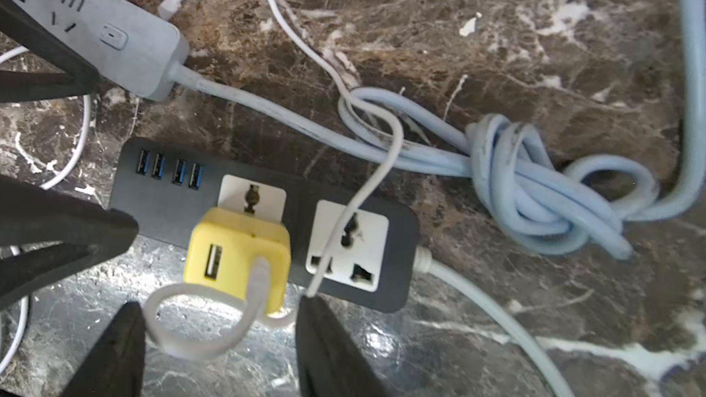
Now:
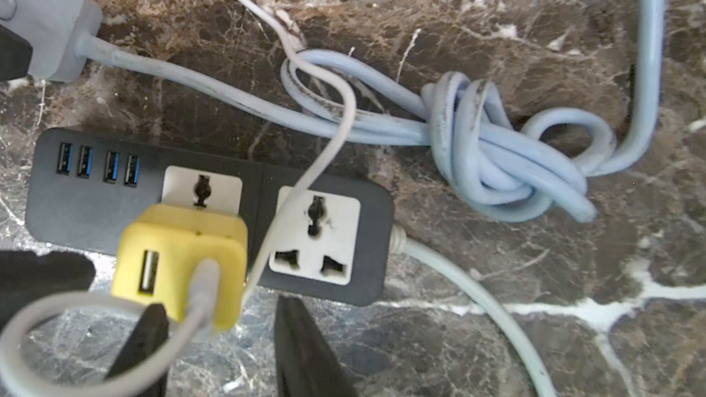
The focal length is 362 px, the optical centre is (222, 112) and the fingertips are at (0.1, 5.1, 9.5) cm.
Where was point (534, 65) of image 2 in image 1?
[578, 113]
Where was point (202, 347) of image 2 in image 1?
[255, 342]
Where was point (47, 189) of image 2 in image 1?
[126, 186]
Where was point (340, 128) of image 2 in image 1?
[388, 155]
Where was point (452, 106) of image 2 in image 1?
[491, 142]
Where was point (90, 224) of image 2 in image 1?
[160, 218]
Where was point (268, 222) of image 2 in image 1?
[308, 231]
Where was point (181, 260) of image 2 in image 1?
[241, 256]
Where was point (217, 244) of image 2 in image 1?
[268, 246]
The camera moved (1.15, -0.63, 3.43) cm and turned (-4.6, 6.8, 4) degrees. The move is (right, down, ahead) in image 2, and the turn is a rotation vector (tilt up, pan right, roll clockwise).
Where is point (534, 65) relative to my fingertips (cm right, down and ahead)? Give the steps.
Match in image 1: (578, 113)
Lens distortion: small
Without the rotation = (578, 113) rotated by (4.6, -6.8, -4) degrees = (502, 64)
Disparity in x = 502 - 534 = -32 px
Pixels from centre = 502 - 222 = 280 px
Depth = (focal length * move right - pixels from centre * move ahead) / disparity = (362 * 1.15 - 280 * 3.43) / (-32) = (416.3 - 960.4) / (-32) = -544.1 / (-32) = 17.0 cm
Right of the camera: about 14.7 cm
Down from the camera: about -2.0 cm
Offset = (right, down, depth) - fingertips = (14.7, -2.0, 17.0) - (0.1, 5.1, 9.5) = (14.6, -7.1, 7.5) cm
Between the fingers? no
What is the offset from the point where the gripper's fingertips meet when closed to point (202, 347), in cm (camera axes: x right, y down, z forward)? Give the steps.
Match in image 1: (255, 342)
Lens distortion: small
Without the rotation = (255, 342) rotated by (4.6, -6.8, -4) degrees = (226, 301)
Disparity in y = 301 - 347 = -46 px
Pixels from centre = 301 - 112 = 189 px
Depth = (focal length * move down - pixels from centre * move ahead) / disparity = (362 * (-0.63) - 189 * 3.43) / (-46) = (-228.06 - 648.27) / (-46) = -876.33 / (-46) = 19.1 cm
Right of the camera: about -1.1 cm
Down from the camera: about 11.6 cm
Offset = (right, down, depth) - fingertips = (-1.1, 11.6, 19.1) - (0.1, 5.1, 9.5) = (-1.2, 6.5, 9.6) cm
Between the fingers? no
